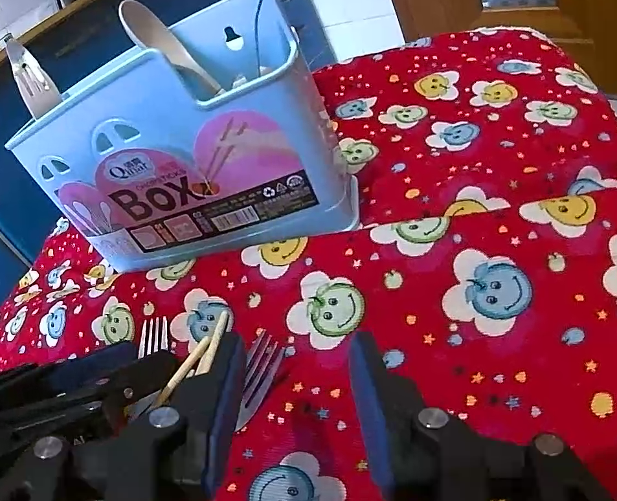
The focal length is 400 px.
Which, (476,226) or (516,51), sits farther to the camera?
(516,51)

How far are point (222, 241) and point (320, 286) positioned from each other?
75 millimetres

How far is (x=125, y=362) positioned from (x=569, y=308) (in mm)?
230

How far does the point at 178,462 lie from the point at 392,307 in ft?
0.40

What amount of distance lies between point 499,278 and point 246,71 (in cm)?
17.7

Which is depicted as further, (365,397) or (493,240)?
(493,240)

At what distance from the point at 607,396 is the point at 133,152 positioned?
23.7cm

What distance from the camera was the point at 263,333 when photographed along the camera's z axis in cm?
19.2

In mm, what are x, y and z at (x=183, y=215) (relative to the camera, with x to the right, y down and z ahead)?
(-72, -20, 222)

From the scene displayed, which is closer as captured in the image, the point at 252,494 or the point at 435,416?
the point at 435,416

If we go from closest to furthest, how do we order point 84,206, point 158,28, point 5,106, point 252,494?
point 252,494, point 158,28, point 84,206, point 5,106

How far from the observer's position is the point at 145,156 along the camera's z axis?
0.612ft

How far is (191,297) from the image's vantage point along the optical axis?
0.22 metres

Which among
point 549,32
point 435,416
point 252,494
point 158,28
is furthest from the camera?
point 549,32

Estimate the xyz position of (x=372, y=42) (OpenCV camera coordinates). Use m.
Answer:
(0.240, -0.761, 1.303)

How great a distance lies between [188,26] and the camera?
19.6 cm

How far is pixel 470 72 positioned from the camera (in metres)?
0.29

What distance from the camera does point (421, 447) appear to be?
0.241 feet

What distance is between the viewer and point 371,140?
0.29 m

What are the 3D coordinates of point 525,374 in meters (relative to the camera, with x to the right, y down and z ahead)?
(0.081, 0.046, 0.127)

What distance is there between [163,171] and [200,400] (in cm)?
14.1

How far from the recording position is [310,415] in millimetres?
154

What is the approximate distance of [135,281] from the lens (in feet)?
0.82
